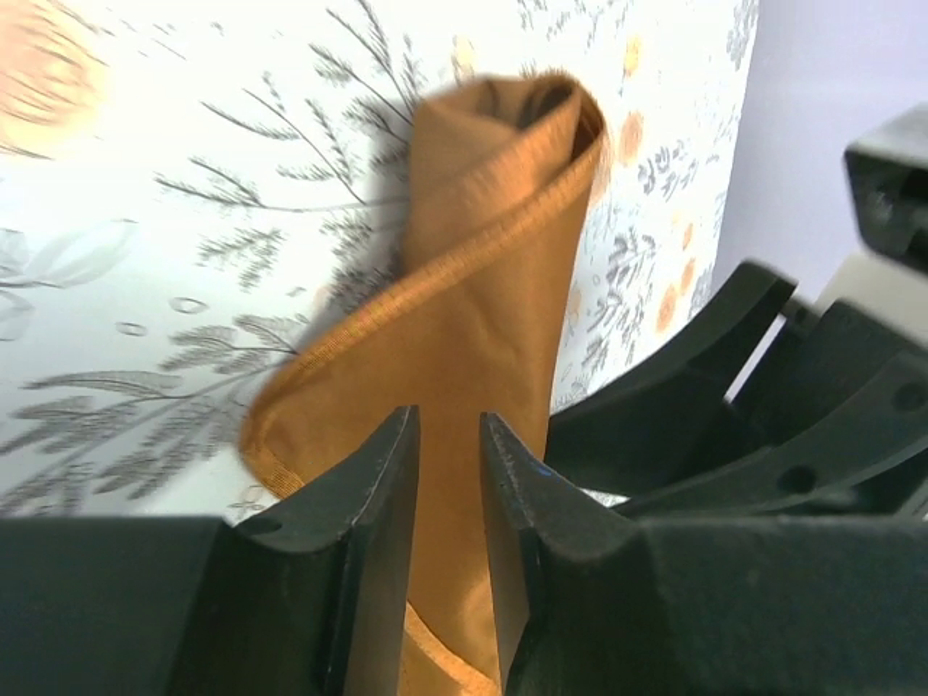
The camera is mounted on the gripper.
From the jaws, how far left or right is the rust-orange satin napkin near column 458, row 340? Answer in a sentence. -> My estimate is 0.003 m to the right.
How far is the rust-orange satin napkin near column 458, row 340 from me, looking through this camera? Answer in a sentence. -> It's about 0.164 m away.
